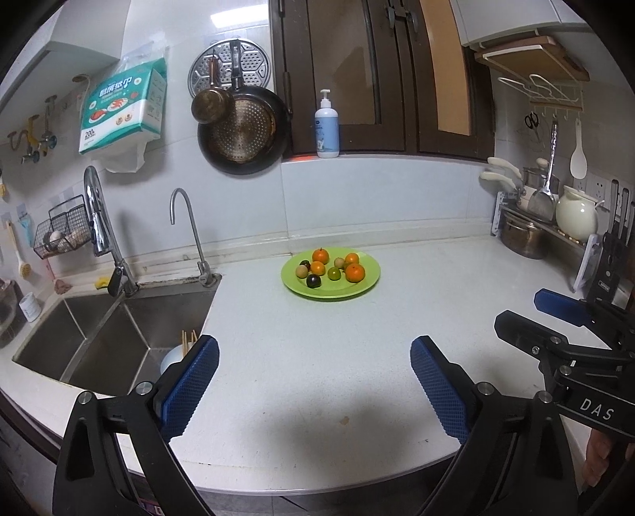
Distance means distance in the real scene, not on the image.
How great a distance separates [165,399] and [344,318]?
0.378 m

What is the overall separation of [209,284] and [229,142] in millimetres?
351

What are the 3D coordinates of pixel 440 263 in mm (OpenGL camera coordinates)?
(323, 15, -571)

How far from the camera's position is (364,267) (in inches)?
21.64

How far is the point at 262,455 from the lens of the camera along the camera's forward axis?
8.43 inches

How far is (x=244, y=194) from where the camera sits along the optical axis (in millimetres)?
590

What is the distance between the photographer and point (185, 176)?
541 millimetres

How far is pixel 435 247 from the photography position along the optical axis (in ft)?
2.131

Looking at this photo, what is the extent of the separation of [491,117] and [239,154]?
865mm

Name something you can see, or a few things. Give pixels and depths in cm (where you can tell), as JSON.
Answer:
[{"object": "pan", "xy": [242, 131], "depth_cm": 47.4}, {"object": "dark plum", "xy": [314, 281], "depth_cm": 49.9}, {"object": "green fruit", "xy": [333, 273], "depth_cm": 51.9}, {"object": "soap bottle", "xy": [326, 127], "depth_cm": 53.6}, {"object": "steel sink", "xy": [99, 337]}, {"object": "green plate", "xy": [357, 288], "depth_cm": 47.3}]

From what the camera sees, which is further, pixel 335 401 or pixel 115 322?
pixel 115 322

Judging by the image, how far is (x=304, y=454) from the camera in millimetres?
216

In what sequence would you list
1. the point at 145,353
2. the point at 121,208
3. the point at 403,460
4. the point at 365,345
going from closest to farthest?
the point at 403,460
the point at 365,345
the point at 121,208
the point at 145,353

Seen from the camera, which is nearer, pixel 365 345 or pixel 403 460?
pixel 403 460

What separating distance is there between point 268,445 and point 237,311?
0.281 meters

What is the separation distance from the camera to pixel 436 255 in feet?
1.997

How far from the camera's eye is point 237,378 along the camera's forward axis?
0.318 meters

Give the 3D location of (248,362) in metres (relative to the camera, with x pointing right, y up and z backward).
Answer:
(-0.102, -0.143, -0.346)
